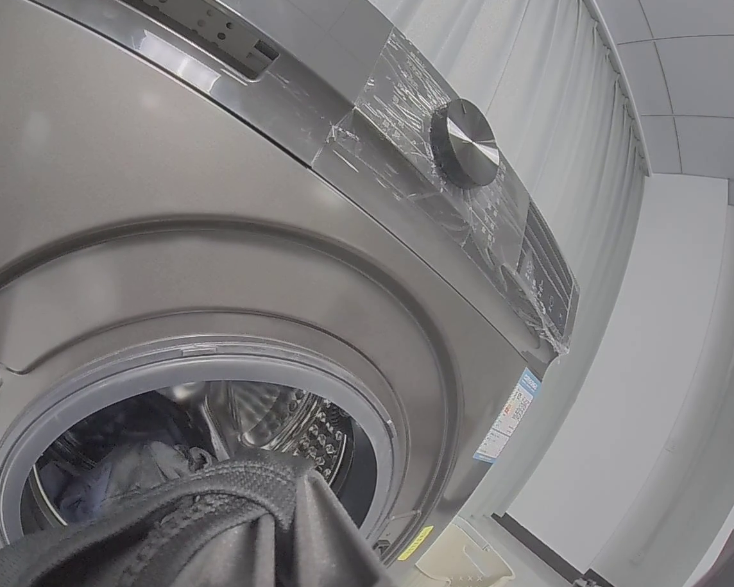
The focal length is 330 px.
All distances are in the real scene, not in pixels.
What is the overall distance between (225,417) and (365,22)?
531mm

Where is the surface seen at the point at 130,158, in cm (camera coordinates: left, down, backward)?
(10.3, -6.3, -11.8)

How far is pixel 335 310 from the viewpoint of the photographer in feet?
0.69

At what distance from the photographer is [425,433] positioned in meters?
0.29

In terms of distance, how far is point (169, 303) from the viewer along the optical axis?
0.15 m

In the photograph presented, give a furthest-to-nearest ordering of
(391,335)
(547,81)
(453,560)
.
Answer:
(547,81)
(453,560)
(391,335)

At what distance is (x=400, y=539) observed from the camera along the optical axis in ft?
1.08

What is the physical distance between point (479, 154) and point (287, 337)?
0.575ft

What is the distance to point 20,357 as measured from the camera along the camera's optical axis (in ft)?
0.35

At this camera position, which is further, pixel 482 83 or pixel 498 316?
pixel 482 83

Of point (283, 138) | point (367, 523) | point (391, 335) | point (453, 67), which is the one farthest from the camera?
point (453, 67)

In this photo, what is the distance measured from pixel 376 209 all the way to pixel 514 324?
193 mm

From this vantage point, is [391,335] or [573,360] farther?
[573,360]

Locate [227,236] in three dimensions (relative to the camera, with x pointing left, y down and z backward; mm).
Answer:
(70, -30, -158)

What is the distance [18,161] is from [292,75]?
140 mm

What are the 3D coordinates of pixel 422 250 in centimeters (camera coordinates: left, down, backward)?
(-3.7, -2.8, -22.6)

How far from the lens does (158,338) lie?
0.15m

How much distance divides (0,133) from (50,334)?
10.3 centimetres

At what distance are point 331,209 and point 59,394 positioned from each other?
18.0cm

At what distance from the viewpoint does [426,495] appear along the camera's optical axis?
32.8 centimetres

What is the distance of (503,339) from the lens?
12.24 inches

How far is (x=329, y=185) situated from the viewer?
0.584ft

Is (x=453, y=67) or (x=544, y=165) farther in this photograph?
(x=544, y=165)
